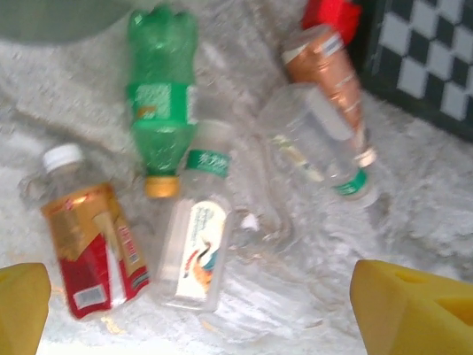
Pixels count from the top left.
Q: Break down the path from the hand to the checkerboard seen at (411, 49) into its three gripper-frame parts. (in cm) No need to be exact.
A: Right 26 centimetres / up 0 centimetres / forward 36 centimetres
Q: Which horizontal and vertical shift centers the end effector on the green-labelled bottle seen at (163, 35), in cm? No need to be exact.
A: Left 3 centimetres / up 3 centimetres
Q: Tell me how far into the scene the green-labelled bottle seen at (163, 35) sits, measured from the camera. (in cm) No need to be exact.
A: About 29 centimetres
